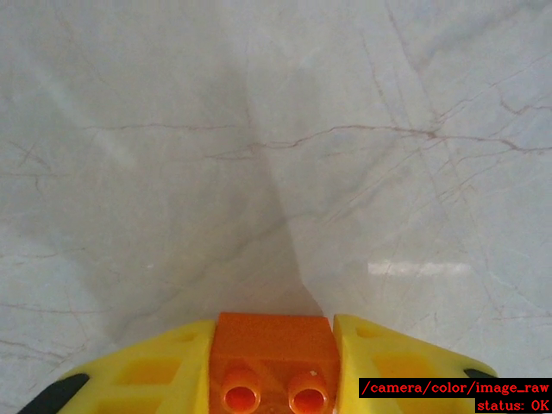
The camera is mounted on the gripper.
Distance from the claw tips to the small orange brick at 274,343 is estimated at 0.8 centimetres.
